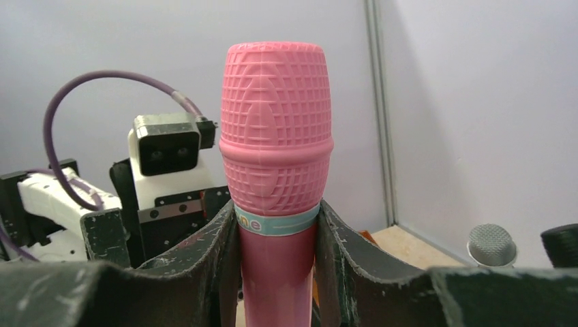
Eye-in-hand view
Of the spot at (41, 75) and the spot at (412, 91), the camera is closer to the spot at (41, 75).
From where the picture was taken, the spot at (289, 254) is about 11.4 centimetres away.
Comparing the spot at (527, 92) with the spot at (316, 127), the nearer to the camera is the spot at (316, 127).
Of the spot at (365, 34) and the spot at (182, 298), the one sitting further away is the spot at (365, 34).
